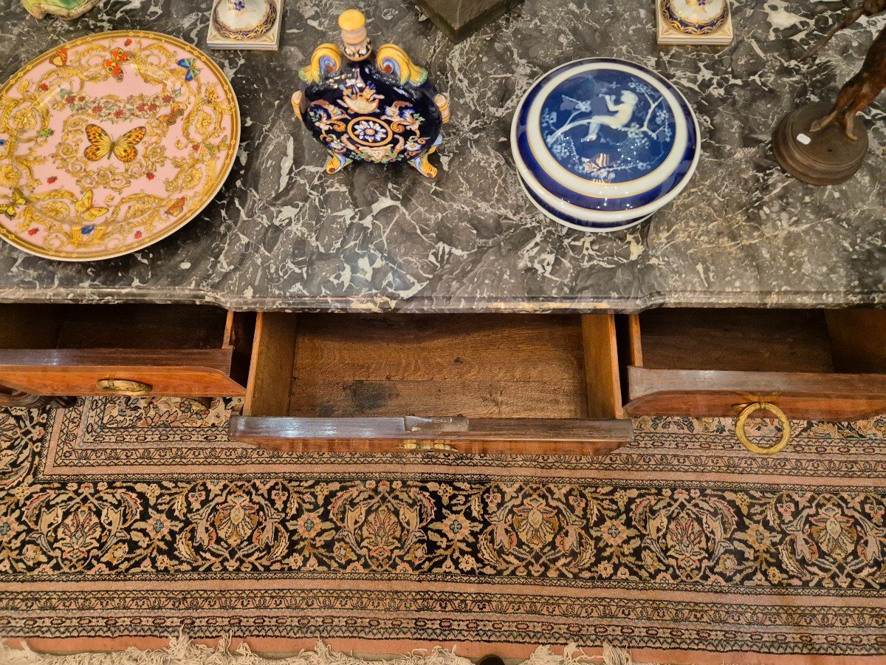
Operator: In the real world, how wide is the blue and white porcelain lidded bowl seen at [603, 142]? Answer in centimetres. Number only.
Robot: 21.1
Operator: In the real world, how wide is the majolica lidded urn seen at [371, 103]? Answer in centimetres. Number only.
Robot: 18.1
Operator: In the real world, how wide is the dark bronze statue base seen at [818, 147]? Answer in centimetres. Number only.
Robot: 11.2
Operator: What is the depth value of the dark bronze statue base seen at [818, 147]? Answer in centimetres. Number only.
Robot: 83.9
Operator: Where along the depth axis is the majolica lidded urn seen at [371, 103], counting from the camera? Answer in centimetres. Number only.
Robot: 74.5
